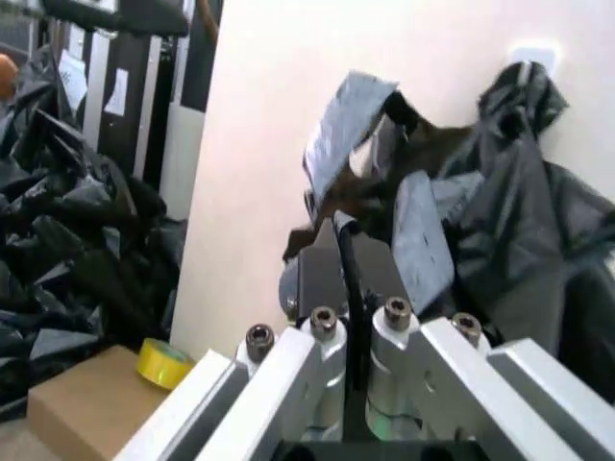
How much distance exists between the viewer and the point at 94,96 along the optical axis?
934mm

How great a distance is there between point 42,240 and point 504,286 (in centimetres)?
76.7

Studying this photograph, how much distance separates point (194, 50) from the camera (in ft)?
4.382

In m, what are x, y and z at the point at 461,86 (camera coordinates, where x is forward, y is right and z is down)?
(0.411, 0.210, -0.145)

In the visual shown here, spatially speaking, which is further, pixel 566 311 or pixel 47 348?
pixel 47 348

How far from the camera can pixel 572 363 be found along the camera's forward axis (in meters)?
0.299

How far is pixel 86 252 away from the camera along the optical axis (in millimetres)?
638

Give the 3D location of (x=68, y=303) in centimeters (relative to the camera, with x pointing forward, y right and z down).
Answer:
(64.8, -49.2, 11.1)

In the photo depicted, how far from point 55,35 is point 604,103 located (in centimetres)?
116.3

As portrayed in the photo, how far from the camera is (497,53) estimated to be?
0.387 m

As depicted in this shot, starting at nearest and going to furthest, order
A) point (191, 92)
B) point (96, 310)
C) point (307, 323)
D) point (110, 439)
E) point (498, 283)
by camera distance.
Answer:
point (307, 323) → point (498, 283) → point (110, 439) → point (96, 310) → point (191, 92)

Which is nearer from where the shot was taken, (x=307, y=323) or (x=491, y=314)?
(x=307, y=323)

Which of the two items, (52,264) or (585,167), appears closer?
(585,167)

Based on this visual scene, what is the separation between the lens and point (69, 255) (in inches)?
24.92

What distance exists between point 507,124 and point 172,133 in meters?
1.006

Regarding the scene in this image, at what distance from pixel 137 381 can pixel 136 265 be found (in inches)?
9.13

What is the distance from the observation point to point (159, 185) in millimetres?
1119

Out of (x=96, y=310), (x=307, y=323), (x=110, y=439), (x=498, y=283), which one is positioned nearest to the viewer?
(x=307, y=323)

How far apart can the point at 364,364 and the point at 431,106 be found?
40.7 centimetres

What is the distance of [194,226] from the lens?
0.742m

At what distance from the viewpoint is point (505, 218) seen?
28.2 cm

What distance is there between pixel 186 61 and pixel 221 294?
3.261 ft

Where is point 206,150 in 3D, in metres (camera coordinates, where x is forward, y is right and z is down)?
(0.720, -0.225, -0.143)
